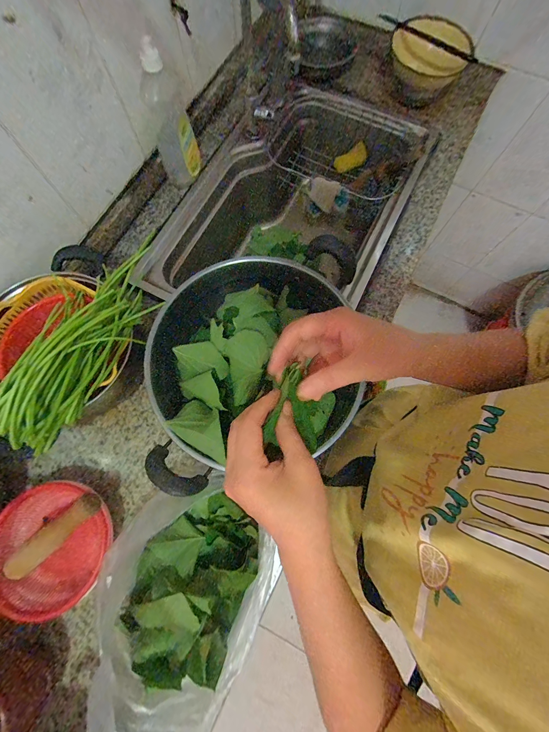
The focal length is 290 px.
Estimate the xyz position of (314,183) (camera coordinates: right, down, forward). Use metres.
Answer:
(0.109, -0.492, 0.785)

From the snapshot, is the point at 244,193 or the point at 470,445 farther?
the point at 244,193

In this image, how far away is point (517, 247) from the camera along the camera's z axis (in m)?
1.125

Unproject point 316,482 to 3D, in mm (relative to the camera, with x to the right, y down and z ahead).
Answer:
(33, 91, 227)

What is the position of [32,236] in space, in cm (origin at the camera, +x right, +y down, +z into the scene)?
(-39.8, -21.3, 48.0)

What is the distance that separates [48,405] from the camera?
379 millimetres

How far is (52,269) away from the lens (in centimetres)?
50.2

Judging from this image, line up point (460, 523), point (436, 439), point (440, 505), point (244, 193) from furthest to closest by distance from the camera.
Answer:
point (244, 193) → point (436, 439) → point (440, 505) → point (460, 523)

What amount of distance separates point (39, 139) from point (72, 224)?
0.424 ft

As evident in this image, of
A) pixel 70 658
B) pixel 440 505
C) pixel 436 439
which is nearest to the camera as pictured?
pixel 440 505

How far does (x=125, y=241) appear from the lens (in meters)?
0.648

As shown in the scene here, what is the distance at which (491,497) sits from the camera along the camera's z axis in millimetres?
196

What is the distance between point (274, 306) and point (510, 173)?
93.4 centimetres

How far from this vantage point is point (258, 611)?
14.89 inches

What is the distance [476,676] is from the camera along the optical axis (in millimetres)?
164

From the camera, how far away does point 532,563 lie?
157 millimetres

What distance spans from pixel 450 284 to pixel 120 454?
158.5 cm

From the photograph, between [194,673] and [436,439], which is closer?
[436,439]

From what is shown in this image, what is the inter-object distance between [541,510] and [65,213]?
735mm

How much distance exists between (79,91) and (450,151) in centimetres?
78.5

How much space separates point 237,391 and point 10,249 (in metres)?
0.418

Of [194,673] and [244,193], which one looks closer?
[194,673]

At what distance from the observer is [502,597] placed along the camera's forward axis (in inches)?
6.49
